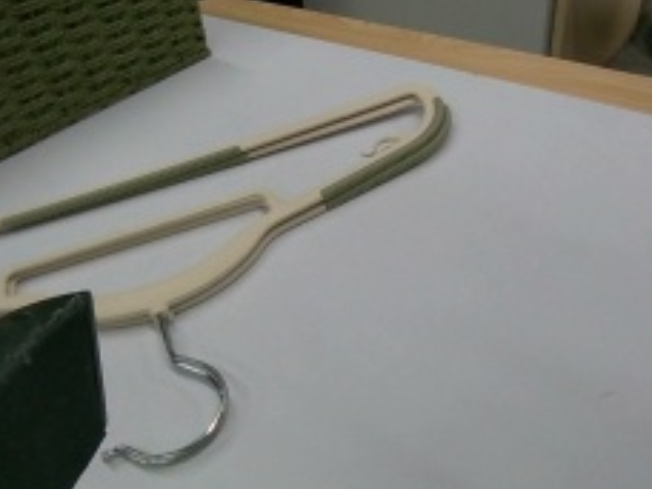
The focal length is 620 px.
Would you say the surface at (593, 307) is behind the surface at (467, 130), depth-wise, from the camera's view?
Answer:
No.
How far does the surface at (621, 401) lie from the point of view of this shot? A rough figure will do.
Answer:
23 cm.
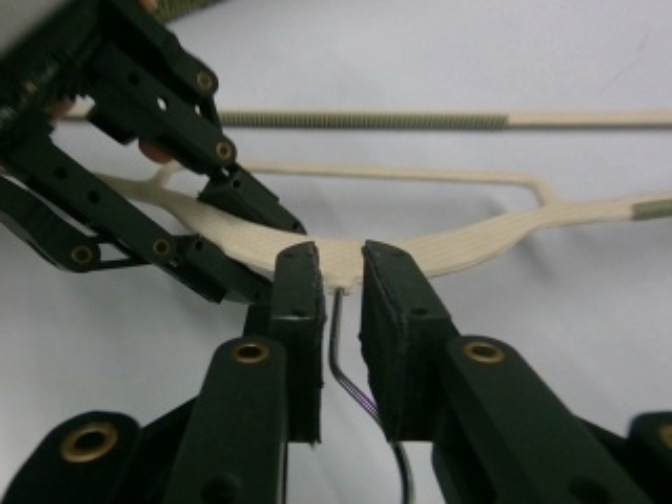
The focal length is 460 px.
Would you say the surface at (196, 99) is behind the surface at (610, 353), depth-wise, from the camera's view?
Answer:
No.
How far does the surface at (124, 70) lie from the point of view of this shot? A rough figure will do.
Answer:
13 cm.
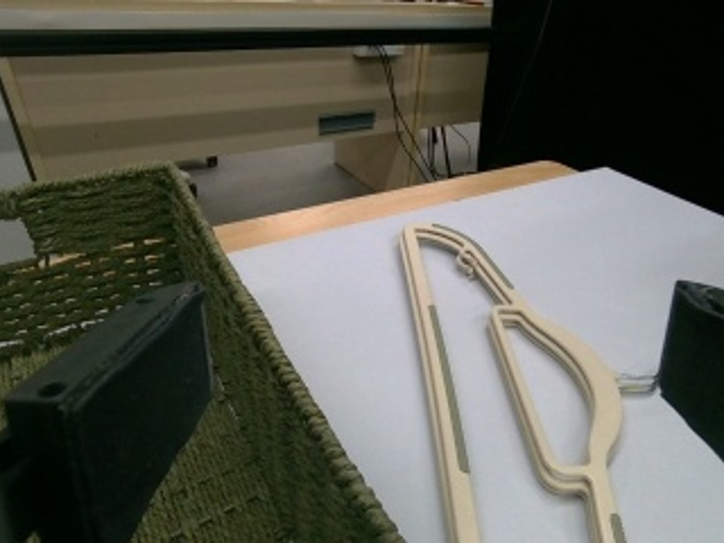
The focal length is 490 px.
Would you say the surface at (50, 213) is behind the surface at (460, 485), depth-wise, from the camera's view?
Answer:
Yes.
How far does the surface at (372, 84) lie from the point of view of this shot? A rough figure will do.
Answer:
161 cm.
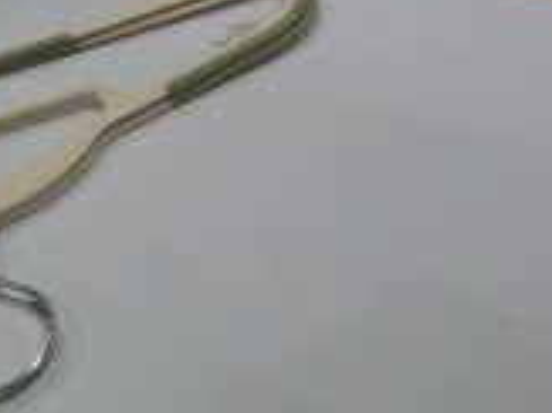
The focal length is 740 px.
Would you say the surface at (350, 18) is behind the surface at (49, 133), depth-wise, from the camera's view?
Answer:
Yes.
How far does the surface at (238, 225) lie from the point of view of this shot? A rough figure will do.
Answer:
29 cm.
